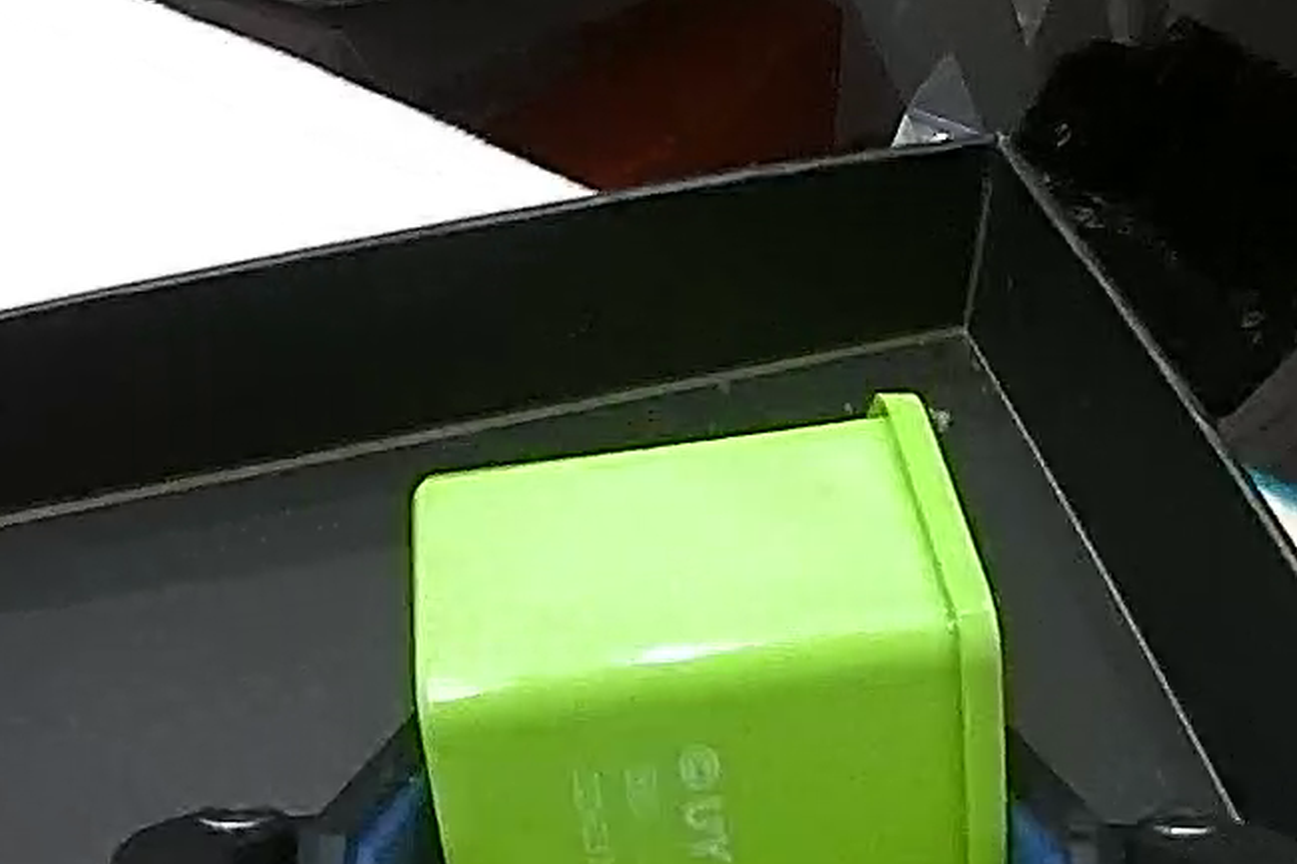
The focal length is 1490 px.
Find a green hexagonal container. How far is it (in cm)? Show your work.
Location: (713, 695)
Opposite edges: (418, 702), (999, 654)
Apparent size = √((999 − 418)² + (702 − 654)²) = 583 px
True size ≈ 4.3 cm
Depth = focal length × true size ÷ apparent size = 1490 × 4.3 ÷ 583 = 11.0 cm
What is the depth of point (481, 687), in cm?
10.8
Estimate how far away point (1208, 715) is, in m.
0.167
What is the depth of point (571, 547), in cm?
11.8
